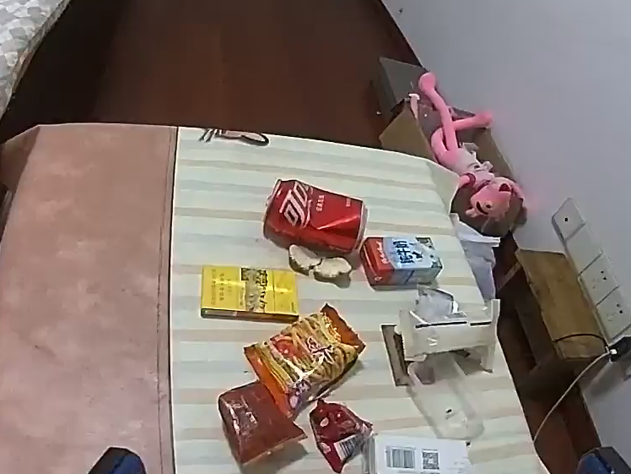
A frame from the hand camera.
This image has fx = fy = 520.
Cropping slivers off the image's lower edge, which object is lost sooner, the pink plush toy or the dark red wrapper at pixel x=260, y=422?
The dark red wrapper
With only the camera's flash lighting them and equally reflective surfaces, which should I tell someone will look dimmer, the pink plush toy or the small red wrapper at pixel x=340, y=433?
The pink plush toy
